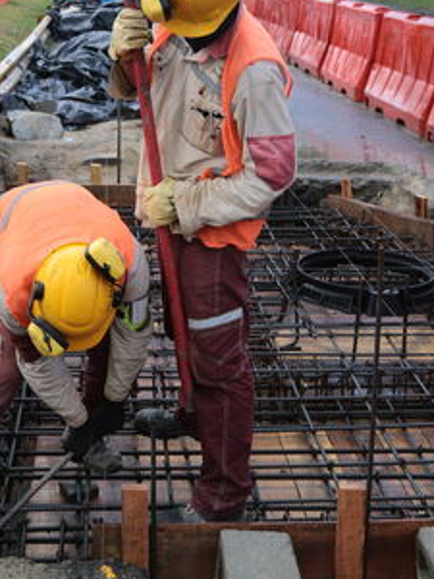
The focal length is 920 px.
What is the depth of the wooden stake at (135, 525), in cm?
288.5
